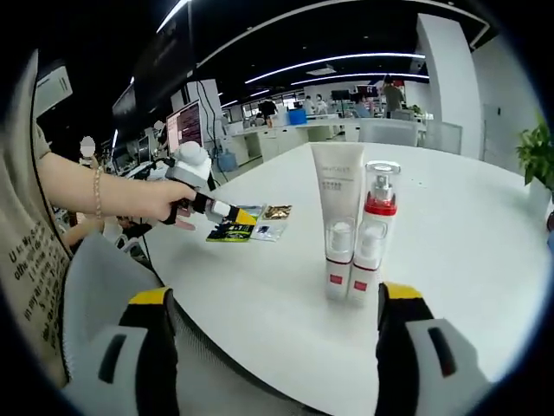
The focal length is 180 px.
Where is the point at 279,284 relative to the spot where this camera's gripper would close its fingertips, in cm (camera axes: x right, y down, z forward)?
(-0.6, 6.1, 12.9)

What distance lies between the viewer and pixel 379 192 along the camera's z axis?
165mm

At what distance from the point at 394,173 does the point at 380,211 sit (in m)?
0.041

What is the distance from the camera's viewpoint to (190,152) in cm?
27.1

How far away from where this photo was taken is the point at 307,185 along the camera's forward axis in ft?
1.838

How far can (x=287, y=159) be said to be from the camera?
34.10 inches

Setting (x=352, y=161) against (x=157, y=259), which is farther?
(x=157, y=259)

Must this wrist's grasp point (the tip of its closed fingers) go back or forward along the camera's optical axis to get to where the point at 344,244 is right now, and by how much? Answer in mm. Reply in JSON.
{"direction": "forward", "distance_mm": 36}

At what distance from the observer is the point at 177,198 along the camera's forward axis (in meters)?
0.265

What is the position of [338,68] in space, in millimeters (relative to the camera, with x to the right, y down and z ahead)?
(1904, -4196, 4045)

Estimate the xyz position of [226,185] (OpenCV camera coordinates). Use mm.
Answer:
(-200, -90, 716)

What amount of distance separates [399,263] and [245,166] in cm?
360.0

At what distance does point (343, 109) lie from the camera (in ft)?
14.093

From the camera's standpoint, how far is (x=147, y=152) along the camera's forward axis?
1.182m

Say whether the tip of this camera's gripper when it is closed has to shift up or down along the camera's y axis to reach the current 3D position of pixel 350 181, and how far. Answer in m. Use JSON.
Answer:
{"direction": "up", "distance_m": 0.083}

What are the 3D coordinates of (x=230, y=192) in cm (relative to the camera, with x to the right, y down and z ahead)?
(-16.0, -5.1, 63.3)

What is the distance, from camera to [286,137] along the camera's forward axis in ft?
8.782

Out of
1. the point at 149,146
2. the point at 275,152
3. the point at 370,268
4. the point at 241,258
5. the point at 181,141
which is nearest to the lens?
the point at 370,268

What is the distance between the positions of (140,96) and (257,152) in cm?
331.7

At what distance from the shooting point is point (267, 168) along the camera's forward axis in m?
0.800

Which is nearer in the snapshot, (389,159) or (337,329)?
(337,329)

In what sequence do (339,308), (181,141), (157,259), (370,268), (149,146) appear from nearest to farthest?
1. (370,268)
2. (339,308)
3. (157,259)
4. (181,141)
5. (149,146)

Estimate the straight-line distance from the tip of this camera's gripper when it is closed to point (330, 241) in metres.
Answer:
0.066

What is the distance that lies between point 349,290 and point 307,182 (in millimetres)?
430

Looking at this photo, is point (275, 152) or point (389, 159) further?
point (275, 152)

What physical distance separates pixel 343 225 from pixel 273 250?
0.185 metres

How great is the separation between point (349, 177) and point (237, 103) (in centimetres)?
577.3
